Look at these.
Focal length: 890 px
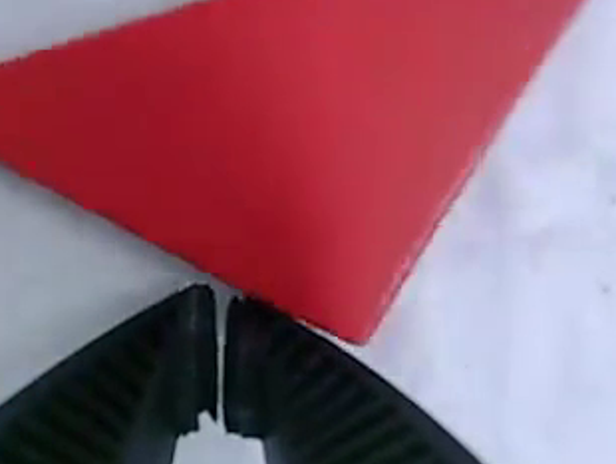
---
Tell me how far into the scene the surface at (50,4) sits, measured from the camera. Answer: 12.0 cm
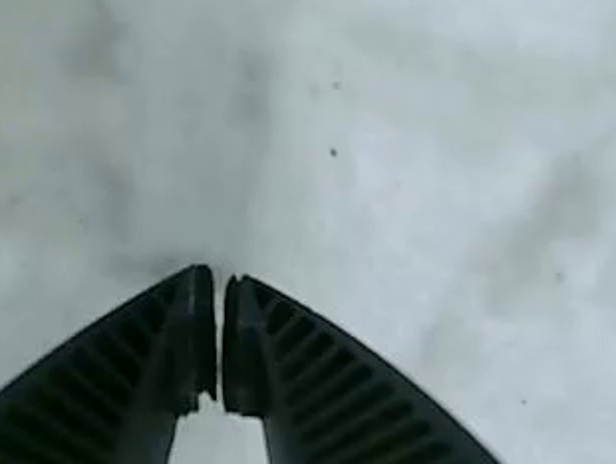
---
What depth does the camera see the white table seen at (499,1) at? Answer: 11.1 cm
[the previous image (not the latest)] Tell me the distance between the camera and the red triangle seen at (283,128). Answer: 12.0 cm
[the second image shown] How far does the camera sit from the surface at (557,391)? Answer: 13.7 cm
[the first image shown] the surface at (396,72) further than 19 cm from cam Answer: no
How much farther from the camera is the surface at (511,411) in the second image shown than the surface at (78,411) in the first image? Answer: 3.7 cm
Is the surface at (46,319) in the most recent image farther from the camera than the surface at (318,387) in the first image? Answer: yes
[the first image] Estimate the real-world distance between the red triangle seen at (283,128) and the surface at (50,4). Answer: 3.6 cm
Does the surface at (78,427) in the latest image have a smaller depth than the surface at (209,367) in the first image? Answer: yes
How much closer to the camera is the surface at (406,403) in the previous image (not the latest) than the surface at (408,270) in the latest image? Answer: 2.4 cm
